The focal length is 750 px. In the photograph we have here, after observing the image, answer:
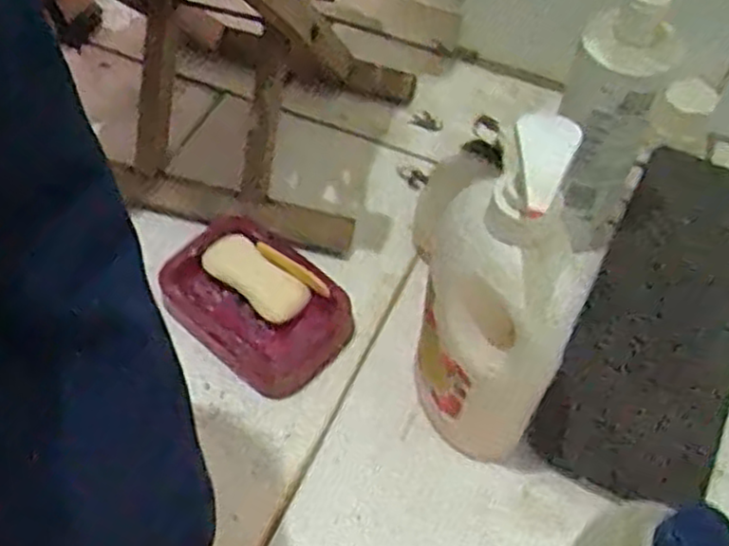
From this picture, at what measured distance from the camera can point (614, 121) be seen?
0.521 meters

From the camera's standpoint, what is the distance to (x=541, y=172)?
332 millimetres

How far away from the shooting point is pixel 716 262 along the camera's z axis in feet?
2.055

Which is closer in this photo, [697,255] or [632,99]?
[632,99]

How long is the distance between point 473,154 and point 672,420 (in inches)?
10.84

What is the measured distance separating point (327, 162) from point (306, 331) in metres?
0.195

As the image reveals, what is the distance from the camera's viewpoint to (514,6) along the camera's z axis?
0.954 metres

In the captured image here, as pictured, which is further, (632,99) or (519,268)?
(632,99)

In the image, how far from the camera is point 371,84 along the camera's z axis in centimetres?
72.6

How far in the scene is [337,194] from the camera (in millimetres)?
678

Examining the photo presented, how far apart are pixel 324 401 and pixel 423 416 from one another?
2.95 inches

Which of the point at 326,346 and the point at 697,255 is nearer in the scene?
the point at 326,346

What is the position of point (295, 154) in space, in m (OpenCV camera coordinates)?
(-0.064, -0.111, 0.697)

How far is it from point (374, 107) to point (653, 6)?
306 millimetres

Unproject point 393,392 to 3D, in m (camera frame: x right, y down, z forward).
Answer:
(0.022, 0.090, 0.560)

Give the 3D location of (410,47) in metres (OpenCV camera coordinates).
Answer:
(0.048, -0.237, 0.785)

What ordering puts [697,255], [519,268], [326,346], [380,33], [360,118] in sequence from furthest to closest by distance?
[380,33], [360,118], [697,255], [326,346], [519,268]

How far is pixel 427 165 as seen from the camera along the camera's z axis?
68.1 cm

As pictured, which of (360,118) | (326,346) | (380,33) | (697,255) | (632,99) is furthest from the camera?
(380,33)

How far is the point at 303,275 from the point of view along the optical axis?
0.574 metres

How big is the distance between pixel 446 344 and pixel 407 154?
0.934 ft

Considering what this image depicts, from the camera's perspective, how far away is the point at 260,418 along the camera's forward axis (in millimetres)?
549

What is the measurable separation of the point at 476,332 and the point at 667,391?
0.186 meters
